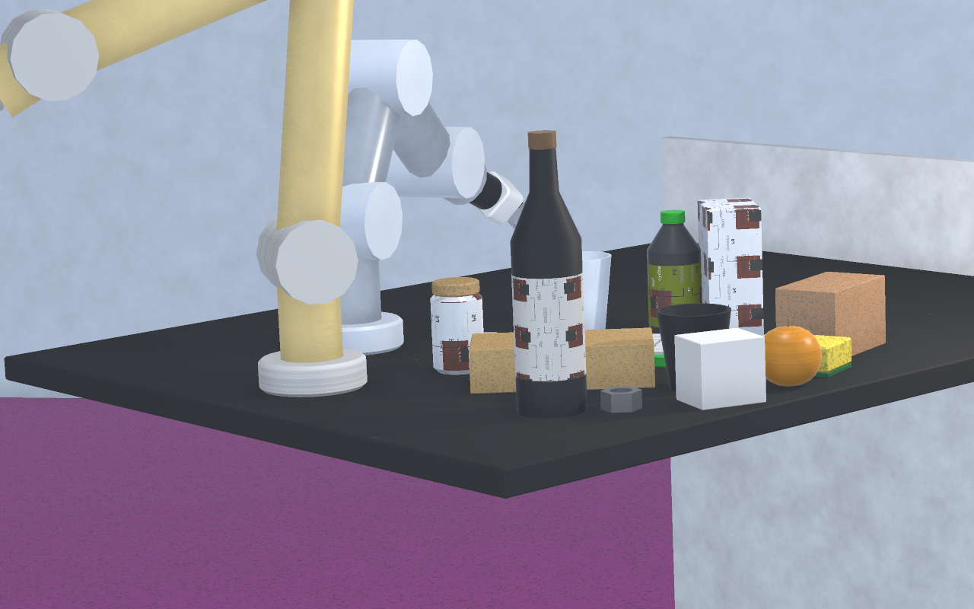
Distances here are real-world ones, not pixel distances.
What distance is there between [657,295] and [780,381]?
351 millimetres

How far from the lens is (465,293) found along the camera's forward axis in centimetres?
306.5

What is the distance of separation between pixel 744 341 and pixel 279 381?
532 mm

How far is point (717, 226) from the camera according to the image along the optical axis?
3180 millimetres

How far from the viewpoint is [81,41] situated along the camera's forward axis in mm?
2844

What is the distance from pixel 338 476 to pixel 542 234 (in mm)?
2478

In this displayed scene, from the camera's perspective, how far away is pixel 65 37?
111.73 inches

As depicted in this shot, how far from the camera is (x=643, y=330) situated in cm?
303.6

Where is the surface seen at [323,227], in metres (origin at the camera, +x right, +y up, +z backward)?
(-0.183, 0.085, -2.971)

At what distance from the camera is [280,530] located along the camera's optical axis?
189.78 inches

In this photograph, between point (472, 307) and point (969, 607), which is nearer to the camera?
point (472, 307)

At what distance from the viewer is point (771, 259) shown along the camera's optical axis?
3.823 m

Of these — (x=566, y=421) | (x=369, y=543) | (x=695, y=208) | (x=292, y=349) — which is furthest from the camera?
(x=369, y=543)

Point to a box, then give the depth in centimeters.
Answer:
(733, 259), 318.8 centimeters

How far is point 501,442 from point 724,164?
4.308ft

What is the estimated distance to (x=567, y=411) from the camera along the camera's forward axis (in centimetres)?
283.2

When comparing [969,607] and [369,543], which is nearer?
[969,607]

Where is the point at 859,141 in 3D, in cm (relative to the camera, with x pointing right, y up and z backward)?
(77.7, 34.0, -556.0)
